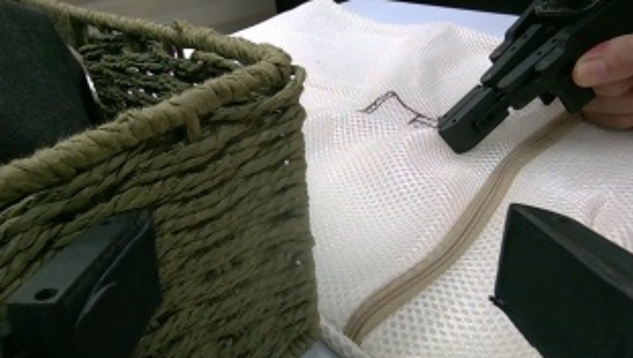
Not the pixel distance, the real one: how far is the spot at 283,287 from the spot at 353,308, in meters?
0.056 meters
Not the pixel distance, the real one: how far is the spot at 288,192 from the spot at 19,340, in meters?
0.086 meters
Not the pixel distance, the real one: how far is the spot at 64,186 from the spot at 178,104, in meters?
0.029 meters
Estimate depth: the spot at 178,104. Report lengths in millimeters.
94 millimeters
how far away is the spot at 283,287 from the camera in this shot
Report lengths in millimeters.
152 millimeters
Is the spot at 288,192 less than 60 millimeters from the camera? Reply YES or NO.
NO
